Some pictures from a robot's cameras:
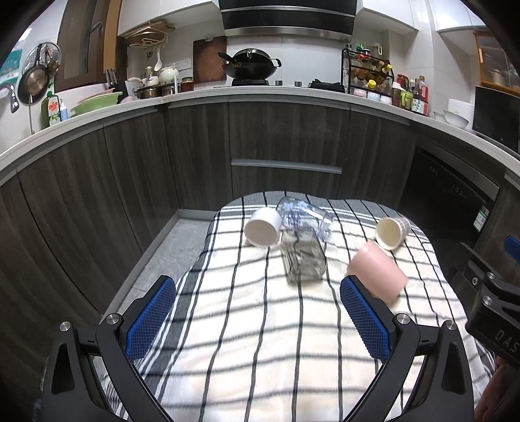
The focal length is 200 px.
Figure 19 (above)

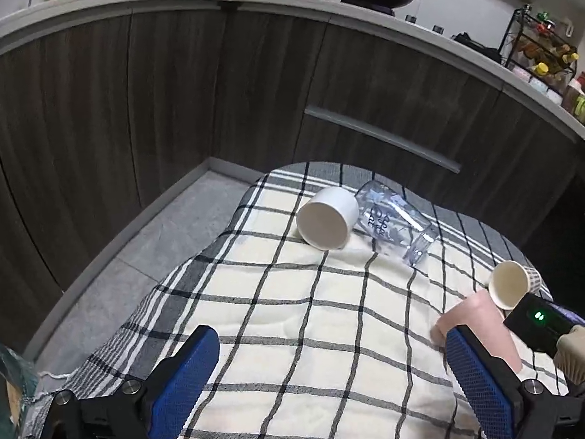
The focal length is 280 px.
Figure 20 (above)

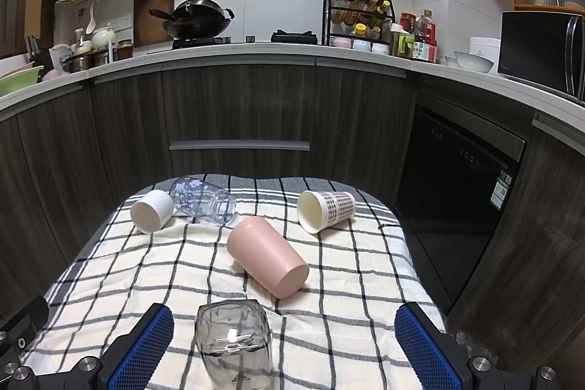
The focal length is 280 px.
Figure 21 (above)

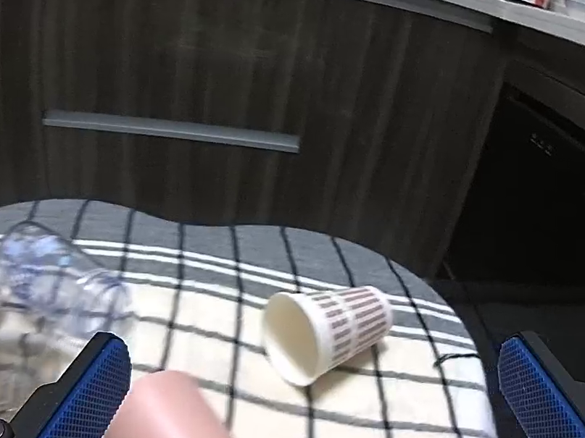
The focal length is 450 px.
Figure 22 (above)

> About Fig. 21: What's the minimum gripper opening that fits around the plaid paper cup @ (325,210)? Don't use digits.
six centimetres
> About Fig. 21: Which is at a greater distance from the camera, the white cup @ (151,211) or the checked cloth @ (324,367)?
the white cup
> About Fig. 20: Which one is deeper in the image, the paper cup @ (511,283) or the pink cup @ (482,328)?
the paper cup
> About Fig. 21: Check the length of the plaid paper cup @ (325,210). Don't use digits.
eleven centimetres
